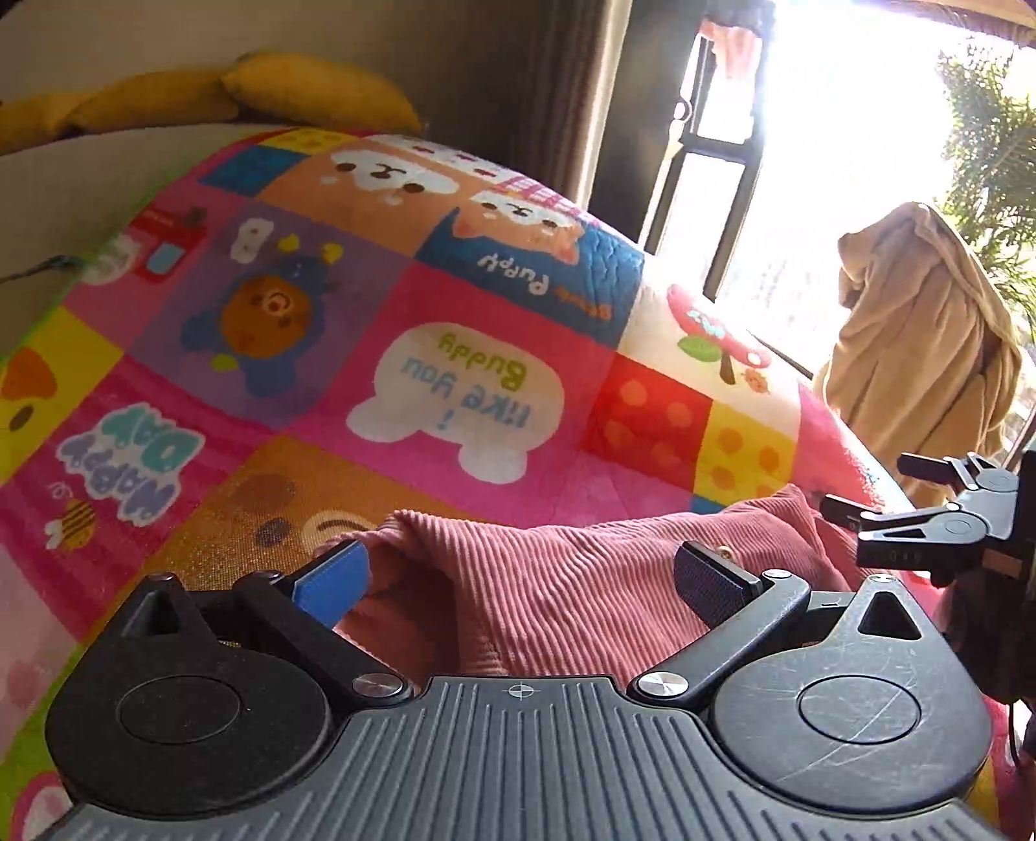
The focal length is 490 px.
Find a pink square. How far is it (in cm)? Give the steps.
Pixel: (451, 366)
Endpoints: (356, 347), (577, 447)
Apparent span = √((577 - 356)² + (447 - 347)²) = 243 px
True span ≈ 19.2 cm
Depth = focal length · true span / apparent span = 490 · 19.2 / 243 = 38.7 cm
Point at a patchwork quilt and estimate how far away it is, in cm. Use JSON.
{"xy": [332, 331], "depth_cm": 37.1}
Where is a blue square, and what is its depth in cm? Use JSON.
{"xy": [253, 167], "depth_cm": 41.4}
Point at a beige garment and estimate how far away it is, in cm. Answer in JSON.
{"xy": [923, 366], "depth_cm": 66.5}
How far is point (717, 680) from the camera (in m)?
0.062
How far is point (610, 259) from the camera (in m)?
0.456
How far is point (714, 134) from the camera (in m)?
2.384
